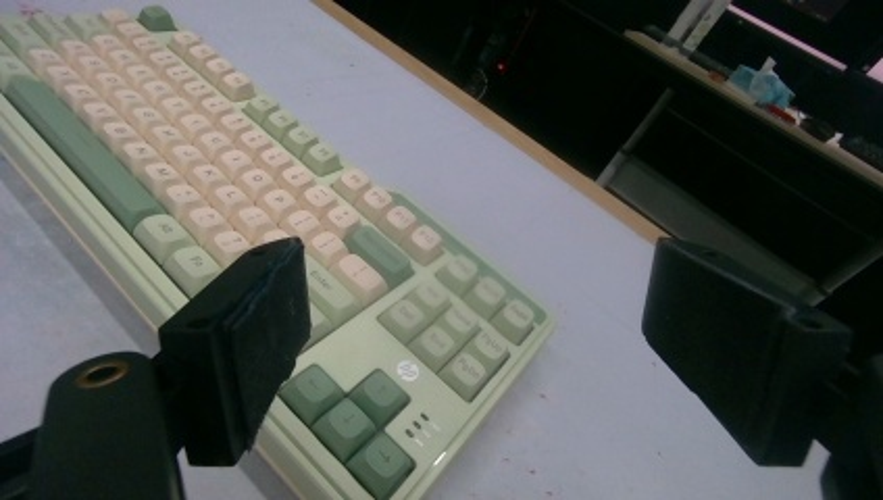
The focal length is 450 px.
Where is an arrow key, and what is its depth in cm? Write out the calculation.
Position in the image: (346, 417)
Opposite edges: (328, 413), (359, 444)
Span in the image = √((359 - 328)² + (444 - 413)²) = 44 px
Actual span ≈ 1.6 cm
Distance from the camera = focal length · actual span / span in the image = 450 · 1.6 / 44 = 16.4 cm
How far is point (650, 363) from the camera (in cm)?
31.2
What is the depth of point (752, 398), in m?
0.071
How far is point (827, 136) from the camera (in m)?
1.118
